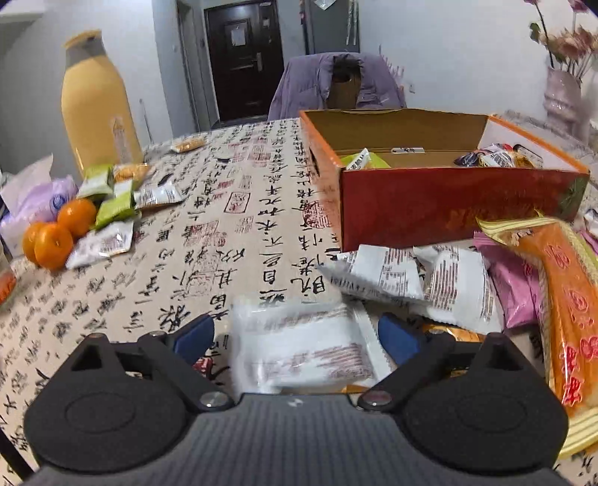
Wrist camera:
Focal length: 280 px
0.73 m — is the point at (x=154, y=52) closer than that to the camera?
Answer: No.
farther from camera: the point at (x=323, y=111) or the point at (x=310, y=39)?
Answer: The point at (x=310, y=39).
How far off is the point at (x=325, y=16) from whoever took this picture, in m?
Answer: 2.10 m.
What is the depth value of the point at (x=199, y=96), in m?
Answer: 3.21 m.
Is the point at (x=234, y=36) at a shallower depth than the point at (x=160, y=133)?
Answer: No.
